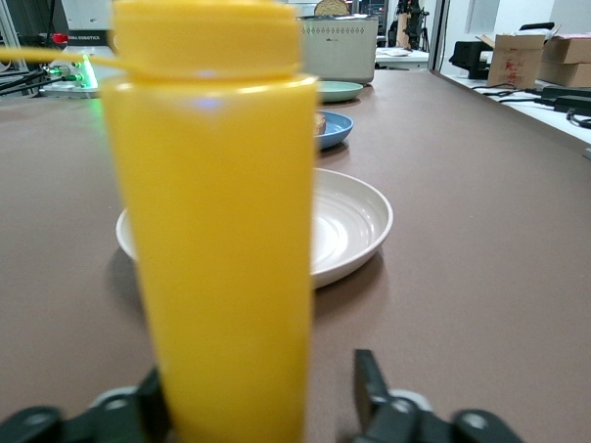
The mustard bottle @ (219, 236) sits 7.0 centimeters from the camera.
The spot at pixel (136, 307) lies at roughly 21.8 centimeters from the camera.
In camera coordinates, the spot at pixel (194, 77) has a depth of 6.1 centimeters.
The spot at pixel (194, 77) and the mustard bottle @ (219, 236) sit about 2.7 centimeters from each other.
In the real scene, the spot at pixel (352, 247) and the spot at pixel (585, 400) are separated by 14.2 centimeters, point to point.
